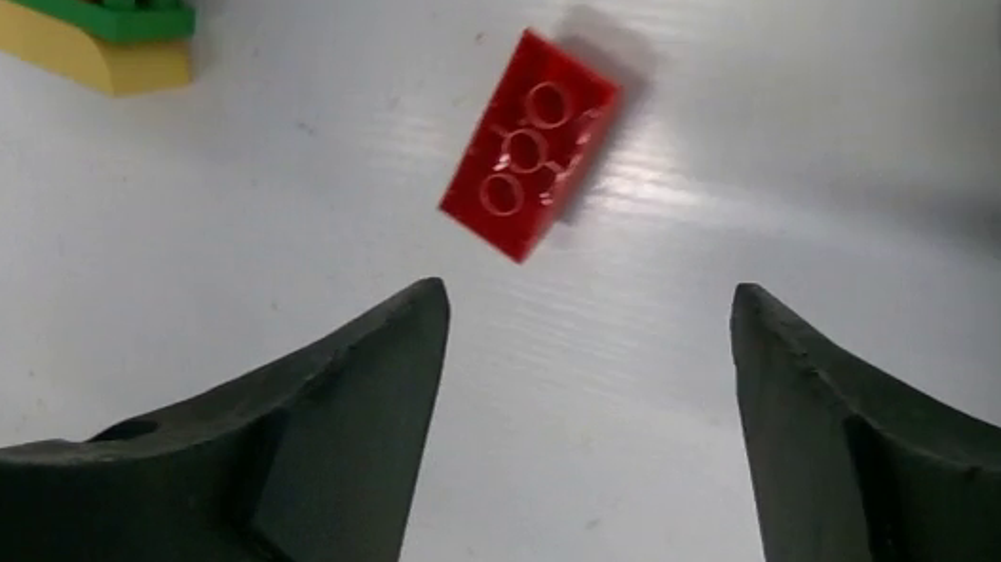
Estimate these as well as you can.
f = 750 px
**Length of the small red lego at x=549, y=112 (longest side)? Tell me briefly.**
Measured end to end, the small red lego at x=549, y=112 is approximately 62 millimeters.

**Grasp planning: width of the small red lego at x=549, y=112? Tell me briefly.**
In reality, the small red lego at x=549, y=112 is 33 millimeters wide.

